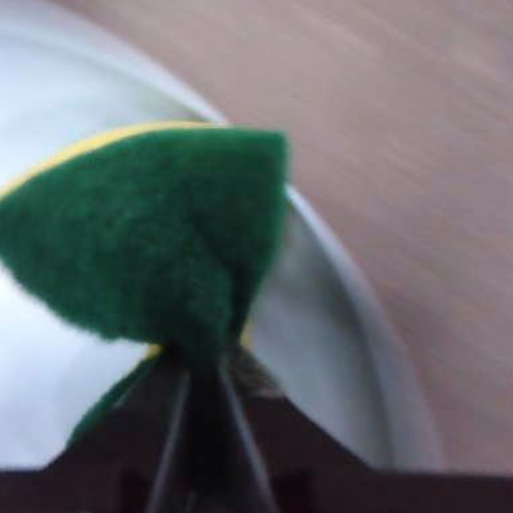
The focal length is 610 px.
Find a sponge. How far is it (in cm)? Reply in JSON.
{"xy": [143, 236], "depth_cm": 12.8}
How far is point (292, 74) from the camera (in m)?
0.34
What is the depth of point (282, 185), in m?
0.14
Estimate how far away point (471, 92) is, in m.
0.35
